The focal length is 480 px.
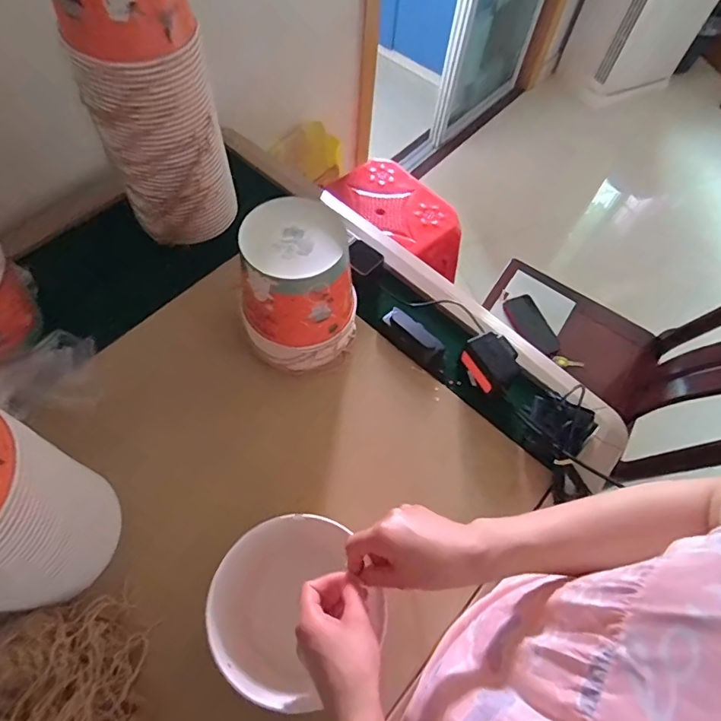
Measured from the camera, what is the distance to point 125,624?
52.1 centimetres

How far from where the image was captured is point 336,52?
1.195 m

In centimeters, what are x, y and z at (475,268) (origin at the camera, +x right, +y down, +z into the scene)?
(39.1, -31.3, 164.4)

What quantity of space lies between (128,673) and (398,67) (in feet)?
7.919

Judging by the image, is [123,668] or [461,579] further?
[123,668]

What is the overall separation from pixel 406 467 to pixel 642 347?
0.811m

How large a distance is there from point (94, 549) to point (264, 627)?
0.676 ft

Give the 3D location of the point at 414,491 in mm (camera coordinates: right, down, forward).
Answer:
(70, 170, 629)

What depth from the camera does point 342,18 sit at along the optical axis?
1.154 metres

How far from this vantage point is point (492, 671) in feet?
1.297

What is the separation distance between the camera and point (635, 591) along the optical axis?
0.300m

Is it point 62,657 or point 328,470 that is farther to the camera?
point 328,470

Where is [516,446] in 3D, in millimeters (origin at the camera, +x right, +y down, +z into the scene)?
(215, 120, 671)

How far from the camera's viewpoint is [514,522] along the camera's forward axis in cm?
42.3

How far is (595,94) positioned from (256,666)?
9.154 ft

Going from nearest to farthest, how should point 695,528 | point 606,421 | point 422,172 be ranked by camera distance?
1. point 695,528
2. point 606,421
3. point 422,172

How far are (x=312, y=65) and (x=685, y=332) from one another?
108.8 cm

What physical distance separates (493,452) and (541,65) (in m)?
2.387

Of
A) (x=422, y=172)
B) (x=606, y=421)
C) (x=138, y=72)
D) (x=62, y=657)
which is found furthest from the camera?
(x=422, y=172)

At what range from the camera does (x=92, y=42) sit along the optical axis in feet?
1.770

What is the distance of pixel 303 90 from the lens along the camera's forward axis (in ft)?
3.985

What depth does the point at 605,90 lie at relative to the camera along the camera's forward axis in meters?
2.301
